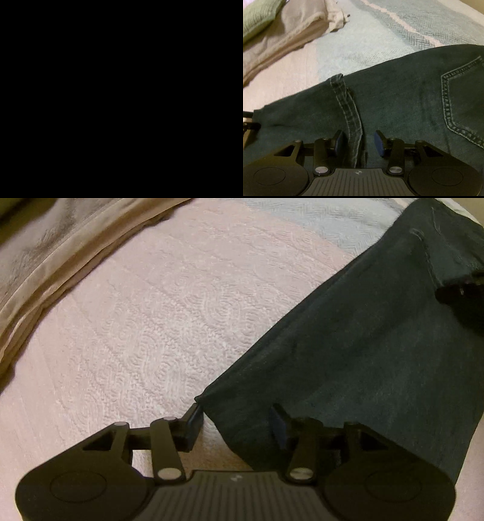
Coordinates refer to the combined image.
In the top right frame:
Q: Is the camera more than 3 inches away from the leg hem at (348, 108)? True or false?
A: true
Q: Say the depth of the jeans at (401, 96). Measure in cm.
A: Maybe 13.7 centimeters.
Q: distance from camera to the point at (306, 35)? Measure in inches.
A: I'd estimate 13.5 inches.
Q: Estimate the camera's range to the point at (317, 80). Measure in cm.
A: Somewhere near 23.8 centimeters.
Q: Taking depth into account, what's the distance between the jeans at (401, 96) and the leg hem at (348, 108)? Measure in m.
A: 0.059 meters
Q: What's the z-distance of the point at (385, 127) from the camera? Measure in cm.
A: About 12.4 centimeters from the camera.
